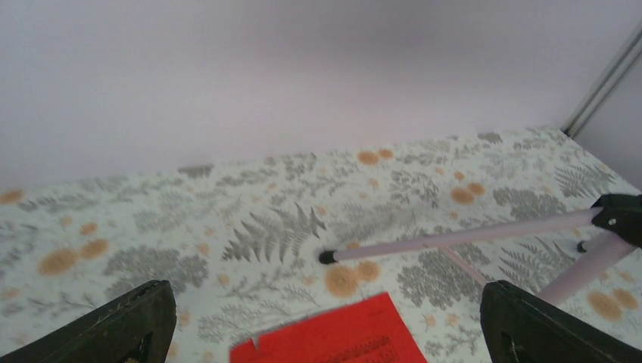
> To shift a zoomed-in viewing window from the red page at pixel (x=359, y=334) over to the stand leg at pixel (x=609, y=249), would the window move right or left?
Right
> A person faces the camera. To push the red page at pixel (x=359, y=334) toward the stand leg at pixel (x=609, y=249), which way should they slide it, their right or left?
Left
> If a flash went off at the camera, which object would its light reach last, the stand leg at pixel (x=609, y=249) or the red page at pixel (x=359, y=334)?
The red page
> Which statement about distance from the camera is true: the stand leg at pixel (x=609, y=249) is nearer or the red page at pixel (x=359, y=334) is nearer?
The stand leg is nearer
